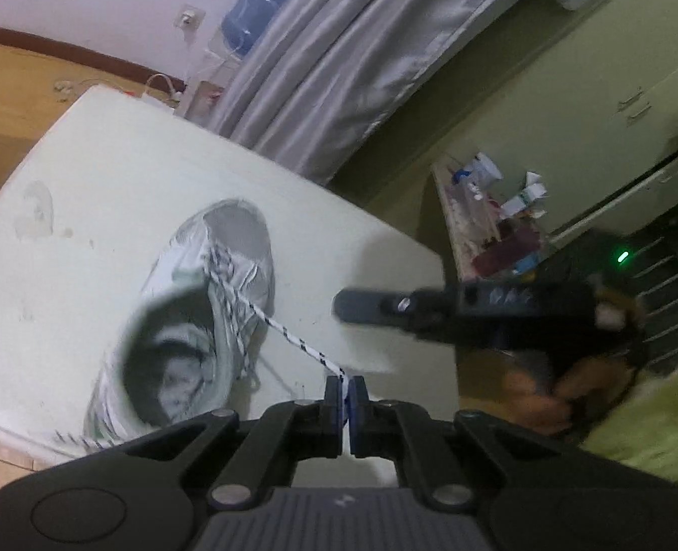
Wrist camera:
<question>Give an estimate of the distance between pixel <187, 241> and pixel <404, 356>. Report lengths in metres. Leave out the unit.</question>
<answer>0.295</answer>
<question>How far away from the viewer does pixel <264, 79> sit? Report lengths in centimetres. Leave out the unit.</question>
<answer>90.2</answer>
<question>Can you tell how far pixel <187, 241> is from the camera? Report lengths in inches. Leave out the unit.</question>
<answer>10.3</answer>
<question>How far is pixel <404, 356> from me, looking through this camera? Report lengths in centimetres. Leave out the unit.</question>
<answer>44.7</answer>
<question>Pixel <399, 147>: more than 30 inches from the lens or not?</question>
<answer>yes</answer>
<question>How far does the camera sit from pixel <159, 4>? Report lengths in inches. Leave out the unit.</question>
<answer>35.8</answer>
